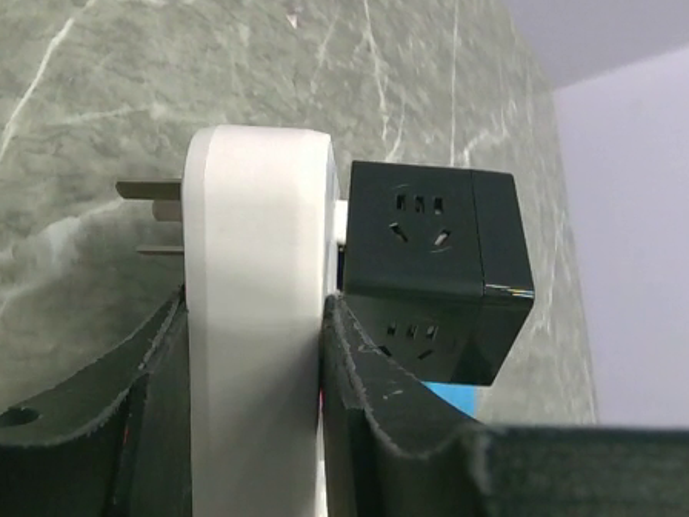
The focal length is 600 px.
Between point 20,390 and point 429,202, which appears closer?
point 20,390

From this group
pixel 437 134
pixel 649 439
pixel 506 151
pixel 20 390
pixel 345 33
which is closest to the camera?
pixel 649 439

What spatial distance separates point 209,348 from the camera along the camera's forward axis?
0.426 ft

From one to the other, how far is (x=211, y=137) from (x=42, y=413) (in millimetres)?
69

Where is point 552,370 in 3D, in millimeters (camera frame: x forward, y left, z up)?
(597, -197, -106)

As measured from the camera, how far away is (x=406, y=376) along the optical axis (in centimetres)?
9.7

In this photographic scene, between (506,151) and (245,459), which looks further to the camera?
(506,151)

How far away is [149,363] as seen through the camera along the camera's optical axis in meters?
0.097

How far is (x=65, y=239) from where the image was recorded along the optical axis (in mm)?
171

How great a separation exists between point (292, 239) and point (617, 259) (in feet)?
2.478

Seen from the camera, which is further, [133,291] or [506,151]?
[506,151]

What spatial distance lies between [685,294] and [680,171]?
0.513ft

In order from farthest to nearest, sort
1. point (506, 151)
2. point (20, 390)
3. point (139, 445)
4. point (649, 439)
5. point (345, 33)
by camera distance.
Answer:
1. point (506, 151)
2. point (345, 33)
3. point (20, 390)
4. point (139, 445)
5. point (649, 439)

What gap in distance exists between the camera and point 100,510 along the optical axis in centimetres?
7.1

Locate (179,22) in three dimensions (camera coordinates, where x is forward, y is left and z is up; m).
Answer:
(0.230, 0.065, 0.093)

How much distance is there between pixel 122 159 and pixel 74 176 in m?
0.021

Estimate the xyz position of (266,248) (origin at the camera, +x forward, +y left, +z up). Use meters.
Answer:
(0.126, 0.016, 0.002)

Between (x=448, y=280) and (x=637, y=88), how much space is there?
78.0cm

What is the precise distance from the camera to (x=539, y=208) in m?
0.672

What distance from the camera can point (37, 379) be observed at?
0.516 feet

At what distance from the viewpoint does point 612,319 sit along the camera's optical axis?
0.779 m

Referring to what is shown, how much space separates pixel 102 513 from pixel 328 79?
284mm

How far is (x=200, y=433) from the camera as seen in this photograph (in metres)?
0.134
